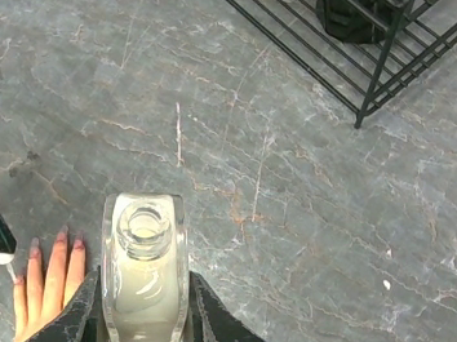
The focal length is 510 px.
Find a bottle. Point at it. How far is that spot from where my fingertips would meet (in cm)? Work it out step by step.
Where the fingertips would meet: at (148, 284), depth ≈ 14.9 cm
Bottle: at (145, 276), depth ≈ 12.2 cm
Forward = object depth - fingertip depth = 12.2 - 14.9 = -2.7 cm
Right of the fingertips ≈ -0.1 cm
Down from the fingertips ≈ -0.6 cm
Straight-line distance = √(forward² + right² + down²) = √((-2.7)² + (-0.1)² + (-0.6)²) = 2.8 cm
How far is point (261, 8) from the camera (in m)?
0.510
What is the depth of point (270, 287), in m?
0.440
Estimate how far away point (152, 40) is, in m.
0.532
